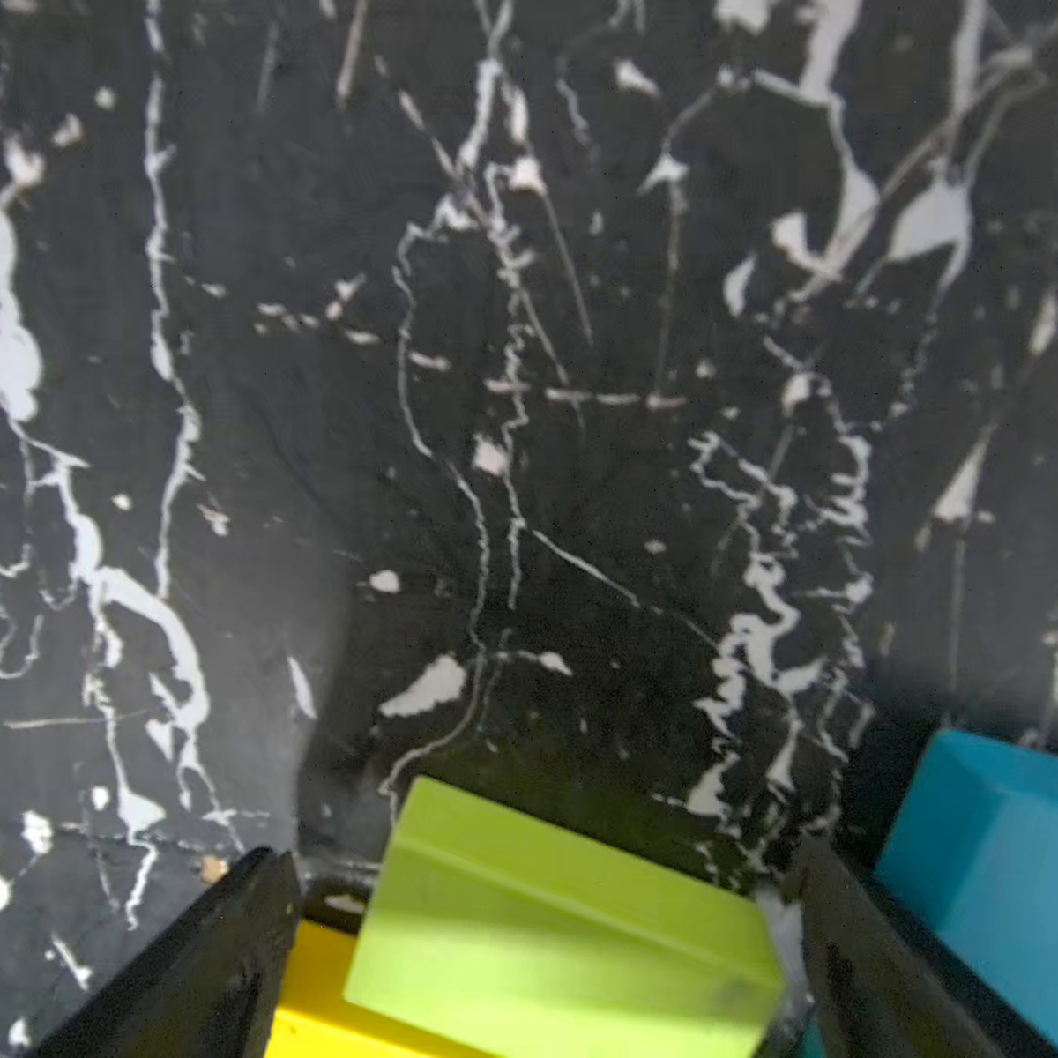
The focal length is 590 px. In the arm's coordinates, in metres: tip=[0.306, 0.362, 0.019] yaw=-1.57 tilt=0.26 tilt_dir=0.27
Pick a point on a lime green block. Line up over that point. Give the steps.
Lime green block: pixel (562, 935)
Where the gripper would land: (555, 873)
Error right in the picture ~ 0.002 m
Error up in the picture ~ -0.001 m
Picture right, in the arm's axes = (cos(yaw), sin(yaw)) = (cos(-1.57), sin(-1.57)) = (0.001, -1.000)
Picture up, in the arm's axes = (-sin(yaw), cos(yaw)) = (1.000, 0.001)
Move = error right * picture right + error up * picture up = 0.002 * (0.001, -1.000) + (-0.001) * (1.000, 0.001) = (-0.001, -0.002) m
Target = tip + move = (0.306, 0.362) + (-0.001, -0.002) = (0.305, 0.360) m
Distance to move = sqrt((-0.001)**2 + (-0.002)**2) = 0.002 m
Lined up to begin with (within 0.02 m)? 0.002 < 0.02, so yes
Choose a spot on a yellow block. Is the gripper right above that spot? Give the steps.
Yellow block: pixel (312, 1008)
Where the gripper would land: (555, 873)
Error right in the picture ~ -0.037 m
Error up in the picture ~ -0.017 m
Picture right, in the arm's axes = (cos(yaw), sin(yaw)) = (cos(-1.57), sin(-1.57)) = (0.001, -1.000)
Picture up, in the arm's axes = (-sin(yaw), cos(yaw)) = (1.000, 0.001)
Move = error right * picture right + error up * picture up = -0.037 * (0.001, -1.000) + (-0.017) * (1.000, 0.001) = (-0.017, 0.037) m
Target = tip + move = (0.306, 0.362) + (-0.017, 0.037) = (0.289, 0.399) m
Distance to move = sqrt((-0.017)**2 + 0.037**2) = 0.041 m
Lined up (within 0.02 m)? 0.041 >= 0.02, so no
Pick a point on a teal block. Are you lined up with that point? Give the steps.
Teal block: pixel (1038, 880)
Where the gripper would land: (555, 873)
Error right in the picture ~ 0.062 m
Error up in the picture ~ 0.015 m
Picture right, in the arm's axes = (cos(yaw), sin(yaw)) = (cos(-1.57), sin(-1.57)) = (0.001, -1.000)
Picture up, in the arm's axes = (-sin(yaw), cos(yaw)) = (1.000, 0.001)
Move = error right * picture right + error up * picture up = 0.062 * (0.001, -1.000) + 0.015 * (1.000, 0.001) = (0.015, -0.062) m
Target = tip + move = (0.306, 0.362) + (0.015, -0.062) = (0.321, 0.300) m
Distance to move = sqrt(0.015**2 + (-0.062)**2) = 0.064 m
Lined up (within 0.02 m)? 0.064 >= 0.02, so no
